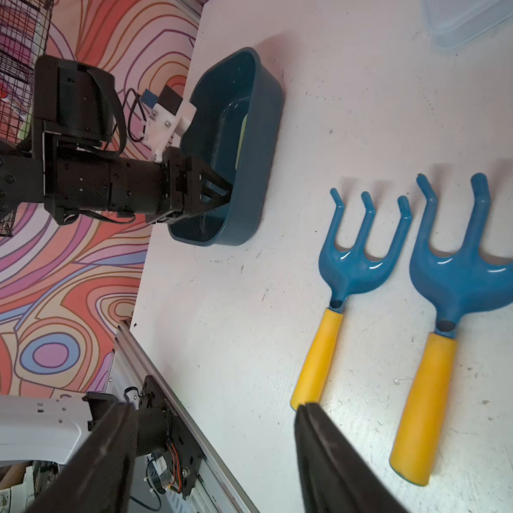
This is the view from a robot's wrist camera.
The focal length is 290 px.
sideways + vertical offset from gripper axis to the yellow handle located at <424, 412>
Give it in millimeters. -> Right 147 mm and down 100 mm.
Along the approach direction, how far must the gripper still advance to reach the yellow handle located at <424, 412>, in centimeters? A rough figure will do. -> 8 cm.
